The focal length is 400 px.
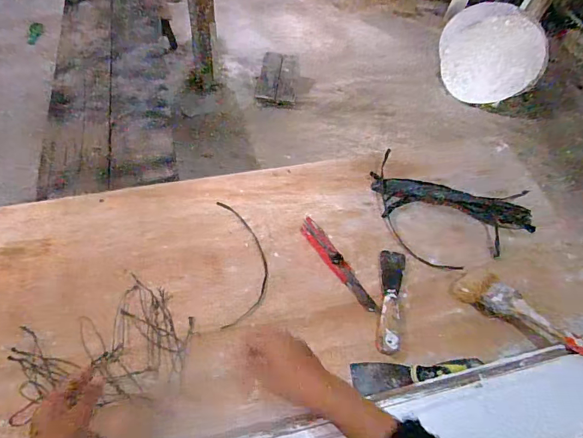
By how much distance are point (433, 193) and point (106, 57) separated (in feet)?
3.869

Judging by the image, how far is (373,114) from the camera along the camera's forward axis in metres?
1.932

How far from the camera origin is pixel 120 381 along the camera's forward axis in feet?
1.774

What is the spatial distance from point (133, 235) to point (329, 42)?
77.62 inches

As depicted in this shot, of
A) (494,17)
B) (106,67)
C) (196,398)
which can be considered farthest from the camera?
(494,17)

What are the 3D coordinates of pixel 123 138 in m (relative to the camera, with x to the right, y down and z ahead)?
(-0.487, -0.233, 1.112)

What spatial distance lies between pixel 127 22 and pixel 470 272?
4.505 ft

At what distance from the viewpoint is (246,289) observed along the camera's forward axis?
636mm

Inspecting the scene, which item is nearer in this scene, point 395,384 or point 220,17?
point 395,384

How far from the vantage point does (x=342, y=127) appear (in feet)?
6.218

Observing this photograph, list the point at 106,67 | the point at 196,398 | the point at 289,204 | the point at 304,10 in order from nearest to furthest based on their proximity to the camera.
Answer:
1. the point at 196,398
2. the point at 289,204
3. the point at 106,67
4. the point at 304,10

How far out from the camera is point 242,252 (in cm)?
67.2

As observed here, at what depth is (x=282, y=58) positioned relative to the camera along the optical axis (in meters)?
1.975

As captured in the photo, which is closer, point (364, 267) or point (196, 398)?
point (196, 398)

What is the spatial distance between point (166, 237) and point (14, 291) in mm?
240

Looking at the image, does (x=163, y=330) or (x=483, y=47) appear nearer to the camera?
(x=163, y=330)

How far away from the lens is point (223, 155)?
1843mm

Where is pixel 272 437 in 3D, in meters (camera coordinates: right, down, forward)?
(-0.024, 0.267, 0.490)

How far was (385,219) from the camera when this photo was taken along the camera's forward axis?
2.430 feet

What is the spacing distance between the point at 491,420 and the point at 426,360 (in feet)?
0.345

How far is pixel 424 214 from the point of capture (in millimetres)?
757

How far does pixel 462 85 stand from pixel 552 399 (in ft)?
6.617

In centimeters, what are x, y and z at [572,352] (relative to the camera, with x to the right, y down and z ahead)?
(39.0, 18.5, 58.0)
